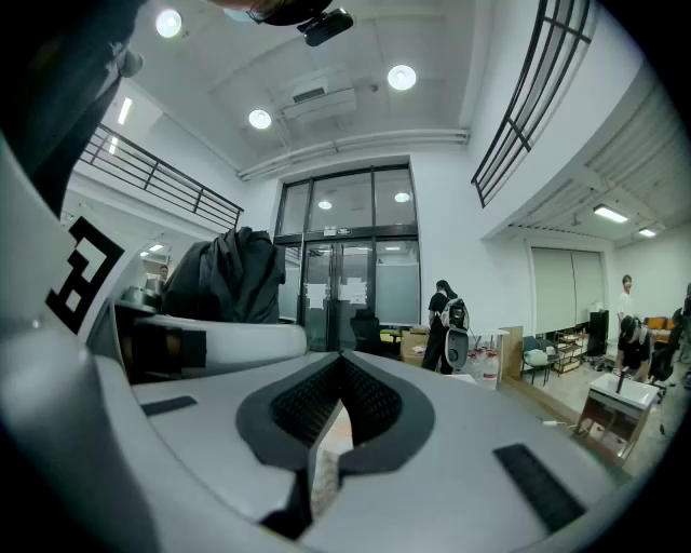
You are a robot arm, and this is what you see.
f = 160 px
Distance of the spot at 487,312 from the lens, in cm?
approximately 222.0cm
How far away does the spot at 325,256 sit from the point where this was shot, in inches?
approximately 141.0in
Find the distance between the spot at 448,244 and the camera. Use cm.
approximately 259.2cm
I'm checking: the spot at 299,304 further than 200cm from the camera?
yep
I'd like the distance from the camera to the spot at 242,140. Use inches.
approximately 134.6in
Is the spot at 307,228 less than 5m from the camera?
yep
